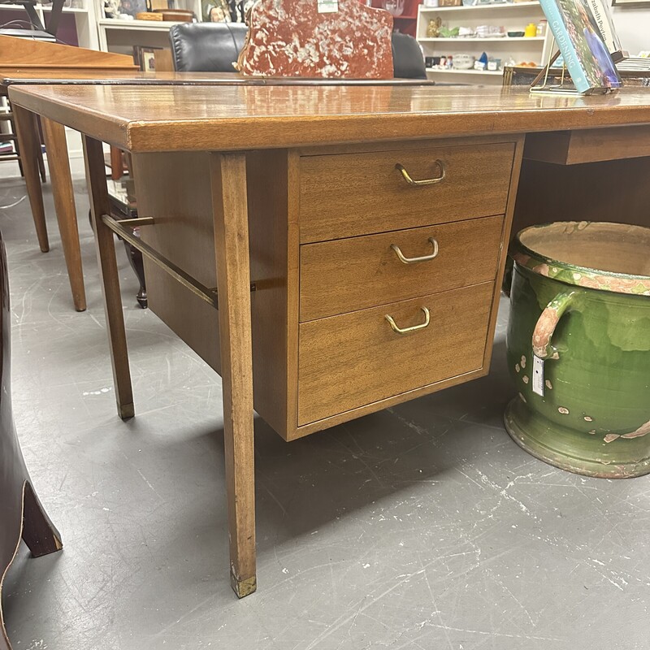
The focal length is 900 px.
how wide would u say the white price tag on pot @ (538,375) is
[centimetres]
1.9 cm.
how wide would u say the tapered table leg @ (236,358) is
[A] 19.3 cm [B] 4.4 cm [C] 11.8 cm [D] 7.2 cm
[B]
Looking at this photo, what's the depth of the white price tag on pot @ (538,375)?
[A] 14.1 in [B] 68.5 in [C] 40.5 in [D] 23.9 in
[B]
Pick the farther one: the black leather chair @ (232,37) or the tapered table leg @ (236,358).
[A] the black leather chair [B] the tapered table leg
[A]
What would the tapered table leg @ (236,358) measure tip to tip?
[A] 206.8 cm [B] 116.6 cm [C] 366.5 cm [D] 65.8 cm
[D]
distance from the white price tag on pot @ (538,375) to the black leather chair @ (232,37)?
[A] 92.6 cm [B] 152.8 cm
[B]
